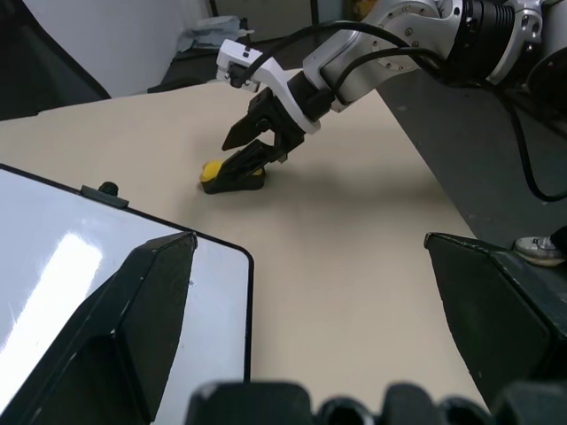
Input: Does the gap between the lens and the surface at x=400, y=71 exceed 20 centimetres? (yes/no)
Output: Yes
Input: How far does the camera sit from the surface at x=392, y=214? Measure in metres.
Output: 0.332 metres
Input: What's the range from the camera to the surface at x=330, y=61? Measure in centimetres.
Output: 30.5 centimetres
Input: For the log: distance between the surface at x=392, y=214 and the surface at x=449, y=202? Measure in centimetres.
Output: 5.7 centimetres
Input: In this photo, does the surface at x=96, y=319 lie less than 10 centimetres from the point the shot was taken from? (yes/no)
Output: Yes
